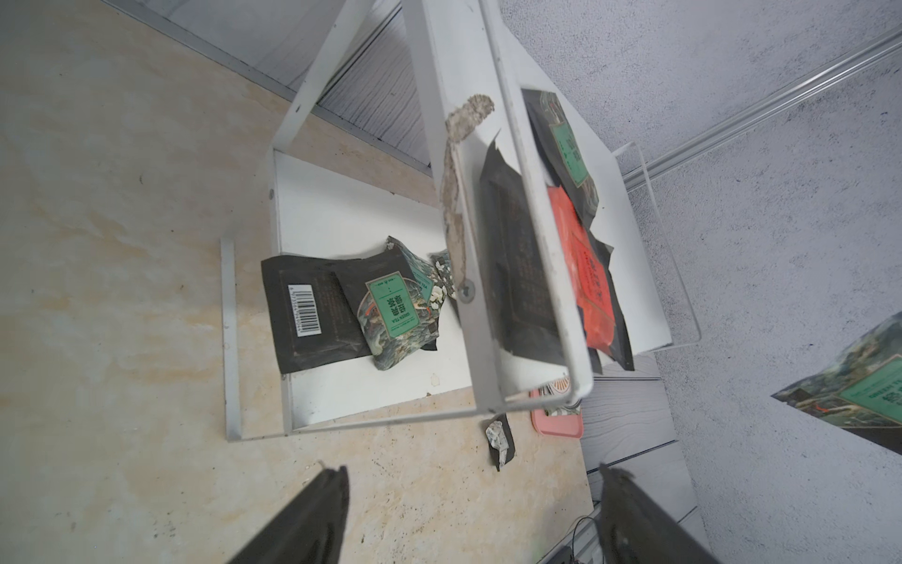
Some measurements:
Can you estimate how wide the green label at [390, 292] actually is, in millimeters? 31 mm
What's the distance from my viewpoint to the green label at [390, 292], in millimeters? 272 mm
